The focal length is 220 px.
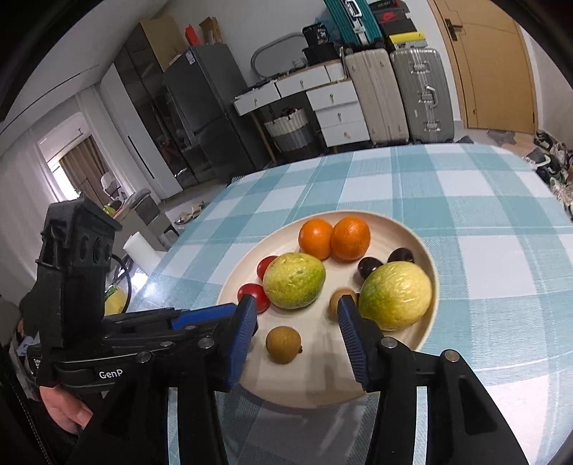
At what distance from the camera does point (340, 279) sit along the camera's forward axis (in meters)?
0.206

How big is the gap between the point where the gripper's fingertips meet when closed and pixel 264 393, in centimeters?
7.2

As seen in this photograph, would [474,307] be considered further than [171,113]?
No

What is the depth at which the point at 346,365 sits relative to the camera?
0.479 ft

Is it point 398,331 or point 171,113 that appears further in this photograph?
point 171,113

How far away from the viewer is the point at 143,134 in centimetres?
213.5

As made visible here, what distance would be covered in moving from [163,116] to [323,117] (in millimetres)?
1934

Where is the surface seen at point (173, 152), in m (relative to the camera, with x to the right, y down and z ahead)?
(-1.588, -1.220, 2.306)

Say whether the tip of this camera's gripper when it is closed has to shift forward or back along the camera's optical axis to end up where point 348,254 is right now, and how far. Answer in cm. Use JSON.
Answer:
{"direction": "forward", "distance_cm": 7.3}

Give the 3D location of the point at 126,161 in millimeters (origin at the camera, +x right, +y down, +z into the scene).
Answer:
(-2604, -1320, 2423)

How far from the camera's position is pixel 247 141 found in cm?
181.8

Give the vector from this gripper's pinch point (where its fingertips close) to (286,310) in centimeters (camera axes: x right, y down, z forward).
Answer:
(-1.1, 2.3, 7.4)

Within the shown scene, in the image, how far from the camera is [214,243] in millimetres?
364

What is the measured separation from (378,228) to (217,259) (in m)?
0.238

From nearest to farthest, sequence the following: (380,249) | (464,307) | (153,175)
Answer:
(464,307), (380,249), (153,175)

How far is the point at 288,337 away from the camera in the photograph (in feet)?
0.509

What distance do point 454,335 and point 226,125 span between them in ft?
6.892

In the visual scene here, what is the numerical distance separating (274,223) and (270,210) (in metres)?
0.044

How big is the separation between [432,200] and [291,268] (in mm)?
202

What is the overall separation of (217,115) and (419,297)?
210.8 centimetres

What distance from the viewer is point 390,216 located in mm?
248

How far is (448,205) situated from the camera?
0.722ft

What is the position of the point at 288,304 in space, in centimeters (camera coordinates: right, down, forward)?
(-0.7, 4.7, 17.7)

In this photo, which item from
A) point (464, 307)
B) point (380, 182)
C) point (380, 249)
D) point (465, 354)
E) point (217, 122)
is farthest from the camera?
point (217, 122)

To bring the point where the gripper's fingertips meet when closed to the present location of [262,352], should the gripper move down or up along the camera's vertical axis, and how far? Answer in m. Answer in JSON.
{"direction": "down", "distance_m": 0.056}

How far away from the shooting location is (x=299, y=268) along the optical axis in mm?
174

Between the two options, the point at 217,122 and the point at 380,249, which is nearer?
the point at 380,249
